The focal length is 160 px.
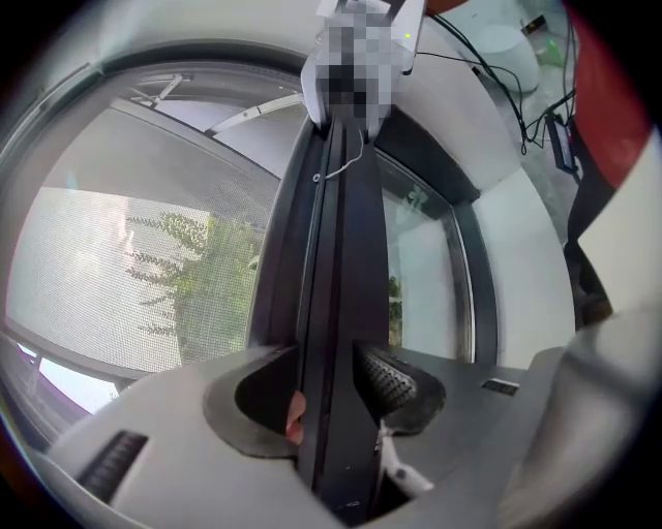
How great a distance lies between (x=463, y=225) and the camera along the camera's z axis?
540 mm

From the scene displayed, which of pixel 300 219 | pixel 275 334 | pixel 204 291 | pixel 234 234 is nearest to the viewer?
pixel 275 334

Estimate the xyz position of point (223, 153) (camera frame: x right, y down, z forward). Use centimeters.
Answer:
(-32.7, -35.0, 37.2)

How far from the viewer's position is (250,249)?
16.44 inches

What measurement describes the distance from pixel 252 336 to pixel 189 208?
44.1cm

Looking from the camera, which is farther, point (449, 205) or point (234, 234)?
point (449, 205)

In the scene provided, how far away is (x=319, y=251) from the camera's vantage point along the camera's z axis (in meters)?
0.111

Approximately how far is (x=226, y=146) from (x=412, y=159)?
23.73 inches

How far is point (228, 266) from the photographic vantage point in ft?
1.227

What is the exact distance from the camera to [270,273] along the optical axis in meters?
0.099

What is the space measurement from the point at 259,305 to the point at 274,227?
0.054 meters

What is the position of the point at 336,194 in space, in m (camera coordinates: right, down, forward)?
(0.007, -0.059, 0.124)

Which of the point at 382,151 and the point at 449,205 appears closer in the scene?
the point at 382,151

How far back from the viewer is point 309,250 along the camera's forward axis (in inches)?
4.33

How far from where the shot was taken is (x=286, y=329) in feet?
0.309

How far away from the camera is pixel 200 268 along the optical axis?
329 mm

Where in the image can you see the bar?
(337, 258)

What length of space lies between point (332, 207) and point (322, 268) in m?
0.051
